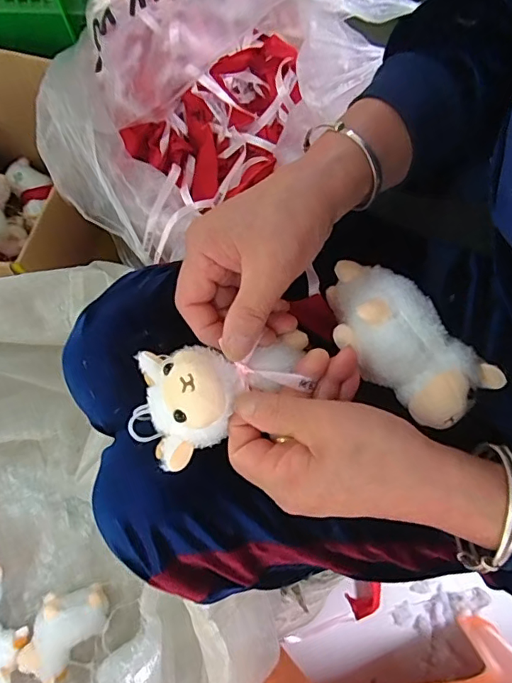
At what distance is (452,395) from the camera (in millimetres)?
309

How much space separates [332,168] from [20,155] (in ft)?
2.511

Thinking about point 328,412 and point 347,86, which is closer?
point 328,412

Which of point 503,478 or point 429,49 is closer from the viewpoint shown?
point 503,478

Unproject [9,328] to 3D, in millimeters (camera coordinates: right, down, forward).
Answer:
(-302, -18, 637)

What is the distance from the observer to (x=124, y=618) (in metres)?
0.690

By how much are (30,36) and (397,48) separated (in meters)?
0.628

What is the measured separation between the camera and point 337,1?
1.658 ft

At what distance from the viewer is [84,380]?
35.6 cm

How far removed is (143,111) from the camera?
557 millimetres

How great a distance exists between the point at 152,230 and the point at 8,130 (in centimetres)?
46.0

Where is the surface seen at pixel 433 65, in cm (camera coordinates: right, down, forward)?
(11.7, -18.0, 31.5)

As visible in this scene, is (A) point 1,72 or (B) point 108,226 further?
(A) point 1,72

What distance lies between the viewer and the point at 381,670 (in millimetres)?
687

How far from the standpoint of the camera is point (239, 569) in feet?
1.085

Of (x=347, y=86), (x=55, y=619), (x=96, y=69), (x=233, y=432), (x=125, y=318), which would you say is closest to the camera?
(x=233, y=432)

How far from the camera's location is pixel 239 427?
0.997 ft

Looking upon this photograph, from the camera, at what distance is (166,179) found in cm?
55.1

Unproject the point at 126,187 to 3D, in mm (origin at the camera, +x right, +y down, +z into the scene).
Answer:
(-143, -176, 569)

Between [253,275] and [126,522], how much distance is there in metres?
0.174

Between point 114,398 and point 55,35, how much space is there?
2.111 ft

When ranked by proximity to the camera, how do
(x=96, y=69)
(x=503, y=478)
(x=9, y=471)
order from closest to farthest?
(x=503, y=478) → (x=96, y=69) → (x=9, y=471)

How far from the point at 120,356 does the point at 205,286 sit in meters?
0.083
